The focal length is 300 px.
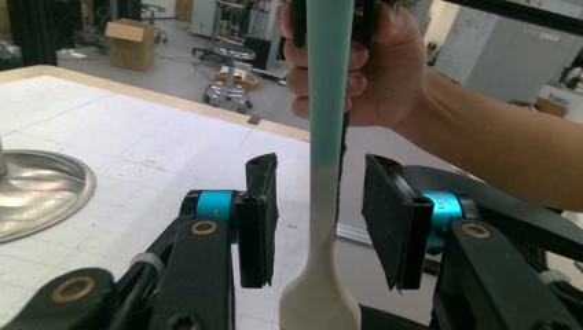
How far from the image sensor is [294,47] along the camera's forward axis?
16.7cm

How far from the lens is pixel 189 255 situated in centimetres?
6.1

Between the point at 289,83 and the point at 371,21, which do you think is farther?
the point at 289,83

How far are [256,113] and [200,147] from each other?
2.02m

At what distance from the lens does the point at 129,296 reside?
0.06 metres

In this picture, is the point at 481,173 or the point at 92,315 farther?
the point at 481,173

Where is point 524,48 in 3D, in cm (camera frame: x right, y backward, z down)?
(281.7, -358.0, -140.3)

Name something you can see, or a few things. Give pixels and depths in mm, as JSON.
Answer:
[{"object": "utensil", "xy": [329, 103], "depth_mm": 84}]

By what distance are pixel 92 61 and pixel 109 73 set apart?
342 mm

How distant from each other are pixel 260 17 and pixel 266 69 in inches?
24.96

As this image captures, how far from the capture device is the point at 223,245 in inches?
2.52

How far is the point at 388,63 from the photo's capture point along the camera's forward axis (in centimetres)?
20.3

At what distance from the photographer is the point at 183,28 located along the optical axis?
410.3cm

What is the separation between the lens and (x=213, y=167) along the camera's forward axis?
390mm

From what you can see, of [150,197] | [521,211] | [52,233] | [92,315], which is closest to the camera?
[92,315]

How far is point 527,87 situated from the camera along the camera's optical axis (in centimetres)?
368.1

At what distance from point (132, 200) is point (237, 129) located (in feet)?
0.79

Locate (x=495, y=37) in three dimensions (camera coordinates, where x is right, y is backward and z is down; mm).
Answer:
(2528, -3666, -1574)
